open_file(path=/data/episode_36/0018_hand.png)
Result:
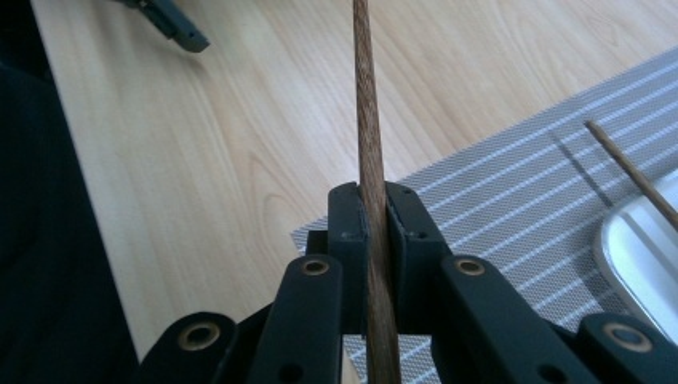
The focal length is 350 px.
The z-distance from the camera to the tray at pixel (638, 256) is 20.3 centimeters.
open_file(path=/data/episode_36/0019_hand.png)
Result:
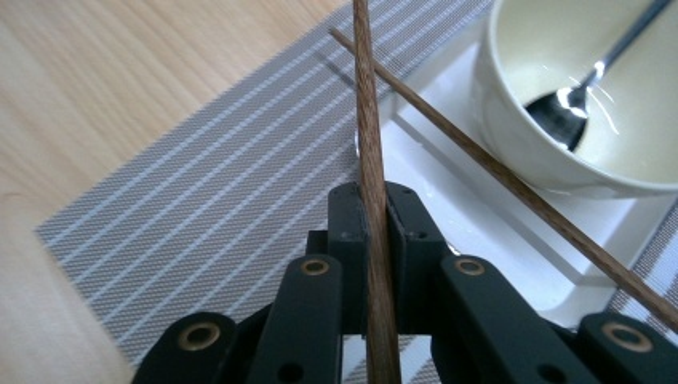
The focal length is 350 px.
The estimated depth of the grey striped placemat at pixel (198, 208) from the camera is 18.7 centimeters.
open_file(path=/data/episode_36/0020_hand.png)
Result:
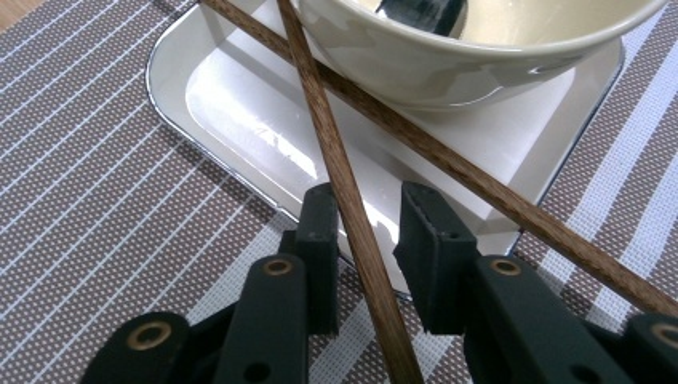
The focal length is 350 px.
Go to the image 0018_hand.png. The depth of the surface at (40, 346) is 19.7 centimeters.
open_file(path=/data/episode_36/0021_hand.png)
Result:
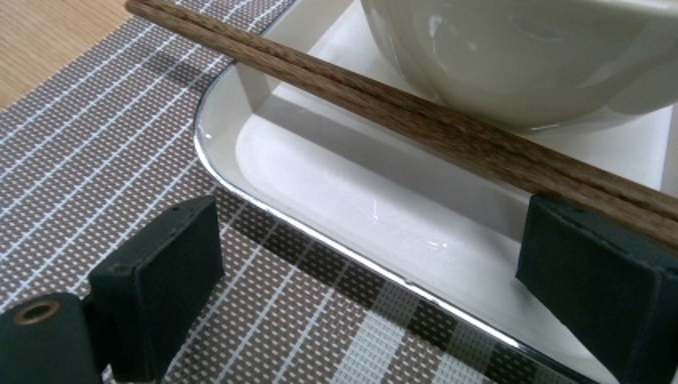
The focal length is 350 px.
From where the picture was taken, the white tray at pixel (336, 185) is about 11.4 centimeters away.
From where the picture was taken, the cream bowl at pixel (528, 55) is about 7.0 centimeters away.
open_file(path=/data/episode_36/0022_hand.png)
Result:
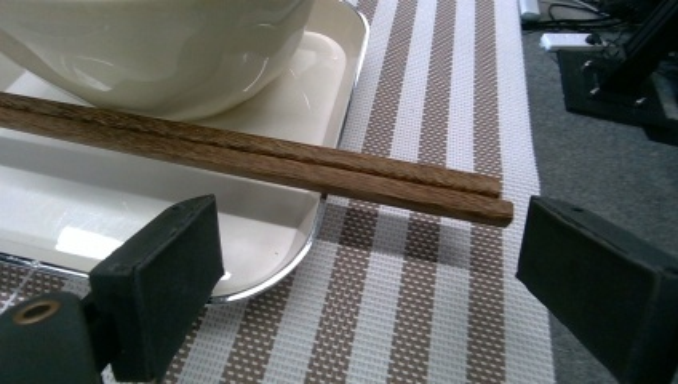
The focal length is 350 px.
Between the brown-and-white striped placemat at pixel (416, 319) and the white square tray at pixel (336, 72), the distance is 11.2 centimeters.
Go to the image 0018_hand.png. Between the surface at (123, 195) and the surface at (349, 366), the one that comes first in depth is the surface at (349, 366).
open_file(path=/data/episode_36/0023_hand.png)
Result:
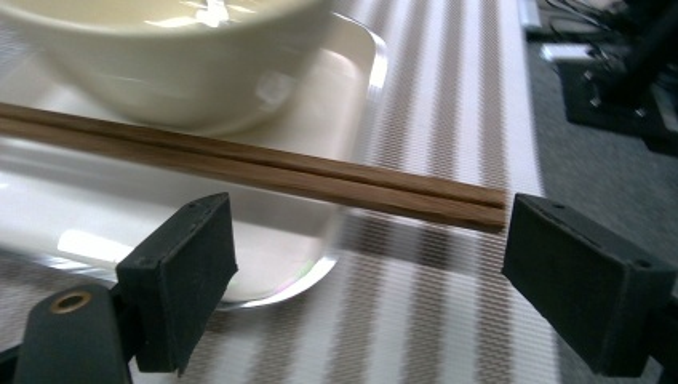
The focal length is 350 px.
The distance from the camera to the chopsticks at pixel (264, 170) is 11.6 centimeters.
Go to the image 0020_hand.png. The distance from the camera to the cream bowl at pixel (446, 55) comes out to 8.0 centimeters.
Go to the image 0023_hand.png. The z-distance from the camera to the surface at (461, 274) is 12.5 centimeters.
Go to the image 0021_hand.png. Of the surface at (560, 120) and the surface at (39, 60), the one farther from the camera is the surface at (39, 60).
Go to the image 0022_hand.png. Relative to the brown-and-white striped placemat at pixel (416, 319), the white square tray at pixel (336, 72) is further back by 5.3 centimeters.
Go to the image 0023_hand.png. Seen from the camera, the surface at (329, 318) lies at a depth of 11.4 centimeters.
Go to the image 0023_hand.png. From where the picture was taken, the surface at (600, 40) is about 135.0 centimeters away.
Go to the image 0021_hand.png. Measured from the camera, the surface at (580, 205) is 7.9 centimeters away.
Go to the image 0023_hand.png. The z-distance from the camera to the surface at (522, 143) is 16.2 centimeters.
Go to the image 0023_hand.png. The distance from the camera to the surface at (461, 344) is 11.2 centimeters.
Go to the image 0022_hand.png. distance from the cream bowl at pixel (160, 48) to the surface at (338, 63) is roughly 9.3 centimeters
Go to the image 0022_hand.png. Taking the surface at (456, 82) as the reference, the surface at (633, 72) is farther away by 98.9 centimeters.
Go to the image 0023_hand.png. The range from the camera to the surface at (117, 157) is 12.0 centimeters.
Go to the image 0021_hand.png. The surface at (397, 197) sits 11.2 centimeters from the camera.
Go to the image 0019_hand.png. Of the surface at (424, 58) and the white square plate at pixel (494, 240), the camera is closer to the white square plate at pixel (494, 240).
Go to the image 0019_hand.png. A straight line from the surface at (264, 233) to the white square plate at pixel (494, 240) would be 12.4 centimeters long.
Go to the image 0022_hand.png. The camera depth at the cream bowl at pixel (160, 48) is 8.7 centimeters.
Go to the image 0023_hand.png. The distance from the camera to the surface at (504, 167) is 15.3 centimeters.
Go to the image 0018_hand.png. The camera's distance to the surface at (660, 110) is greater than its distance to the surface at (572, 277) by 4.1 centimeters.
